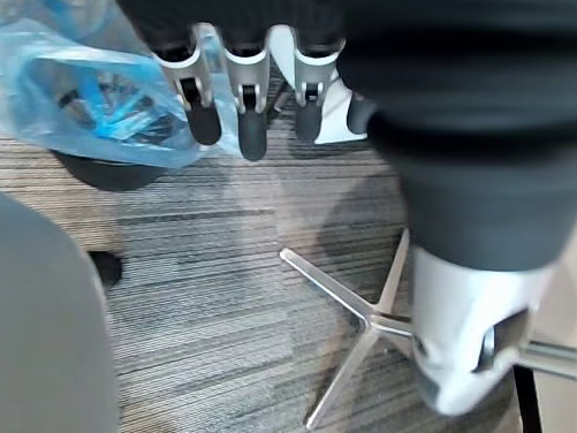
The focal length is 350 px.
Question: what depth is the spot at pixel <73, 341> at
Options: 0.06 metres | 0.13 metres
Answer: 0.13 metres

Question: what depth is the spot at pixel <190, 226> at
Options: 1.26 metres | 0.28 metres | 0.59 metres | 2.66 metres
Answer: 0.59 metres

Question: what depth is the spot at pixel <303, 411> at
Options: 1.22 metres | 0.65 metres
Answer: 0.65 metres

